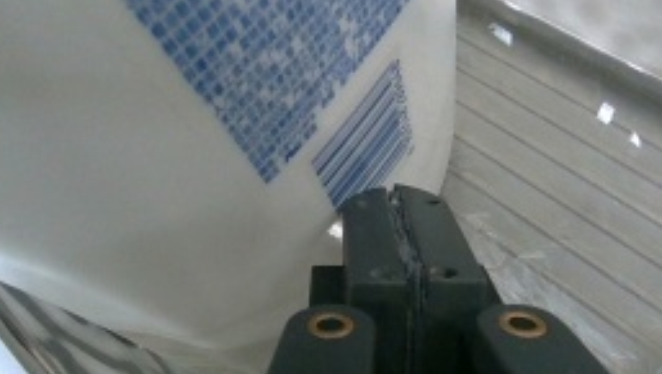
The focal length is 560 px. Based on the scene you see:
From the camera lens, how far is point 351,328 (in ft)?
0.23

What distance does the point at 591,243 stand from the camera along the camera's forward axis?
148mm

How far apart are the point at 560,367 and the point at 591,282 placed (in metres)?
0.09

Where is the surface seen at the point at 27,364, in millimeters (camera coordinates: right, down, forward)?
(-89, 52, 164)

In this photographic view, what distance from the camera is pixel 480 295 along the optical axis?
0.08 m

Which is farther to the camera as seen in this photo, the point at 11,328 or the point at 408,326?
the point at 11,328

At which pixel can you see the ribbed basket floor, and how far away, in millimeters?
(632, 212), 150 millimeters

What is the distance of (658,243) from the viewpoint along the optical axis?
0.476 feet

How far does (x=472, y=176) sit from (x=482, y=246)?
0.02 meters

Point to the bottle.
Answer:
(117, 60)

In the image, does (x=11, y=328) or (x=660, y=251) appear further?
(x=11, y=328)

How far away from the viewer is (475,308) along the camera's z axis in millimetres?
79

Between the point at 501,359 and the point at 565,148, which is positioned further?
the point at 565,148

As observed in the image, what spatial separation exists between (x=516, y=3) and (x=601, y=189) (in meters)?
0.07

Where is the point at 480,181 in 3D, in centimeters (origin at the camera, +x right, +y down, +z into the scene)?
(4.3, -0.1, 16.2)

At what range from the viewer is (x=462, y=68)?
17.8 centimetres

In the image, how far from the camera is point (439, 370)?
0.08 metres

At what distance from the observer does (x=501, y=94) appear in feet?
0.56

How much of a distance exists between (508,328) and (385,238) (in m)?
0.03
